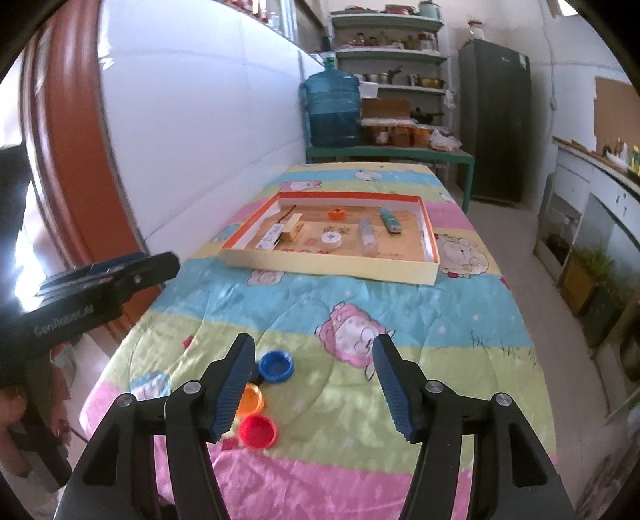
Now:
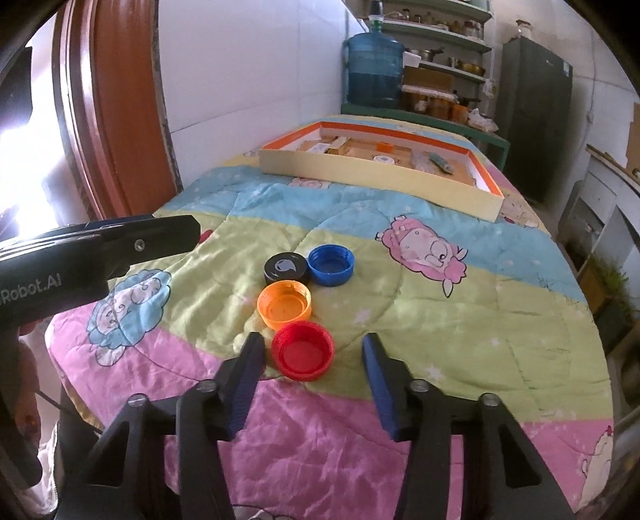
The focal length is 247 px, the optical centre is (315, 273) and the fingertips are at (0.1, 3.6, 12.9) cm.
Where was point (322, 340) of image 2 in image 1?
[269, 426]
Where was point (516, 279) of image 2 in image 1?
[444, 346]
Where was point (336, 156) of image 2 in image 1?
[285, 250]
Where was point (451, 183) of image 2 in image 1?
[387, 262]
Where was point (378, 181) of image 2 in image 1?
[322, 269]
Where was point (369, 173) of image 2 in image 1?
[314, 262]
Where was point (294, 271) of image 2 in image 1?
[251, 373]
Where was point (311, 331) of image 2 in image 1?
[262, 420]
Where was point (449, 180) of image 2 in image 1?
[385, 257]
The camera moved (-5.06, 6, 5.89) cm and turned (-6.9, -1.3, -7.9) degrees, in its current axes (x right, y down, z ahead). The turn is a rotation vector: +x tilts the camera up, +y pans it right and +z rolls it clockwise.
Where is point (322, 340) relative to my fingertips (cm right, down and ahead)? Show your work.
Match in image 1: (269, 426)
Lens distortion: too large to triangulate
Estimated depth ≈ 12.2 cm
Right of the camera = (x − centre x) × depth / focal length = (322 − 315) × 12.2 / 247 = 0.3 cm
Down from the camera = (y − centre y) × depth / focal length = (340 − 273) × 12.2 / 247 = 3.3 cm
Offset = (right, down, depth) − fingertips = (0.3, 3.3, 12.2) − (0.1, 3.6, 12.9) = (0.2, -0.3, -0.7) cm
Between the fingers? yes
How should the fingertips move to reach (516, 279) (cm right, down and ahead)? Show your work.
Match in image 1: (444, 346)
Lens distortion: too large to triangulate
Estimated depth ≈ 16.2 cm
Right of the camera ≈ 17.4 cm
Down from the camera ≈ 0.4 cm
Offset = (right, down, depth) − fingertips = (17.4, 0.4, 16.2) − (0.1, 3.6, 12.9) = (17.3, -3.2, 3.3) cm
Between the fingers? no
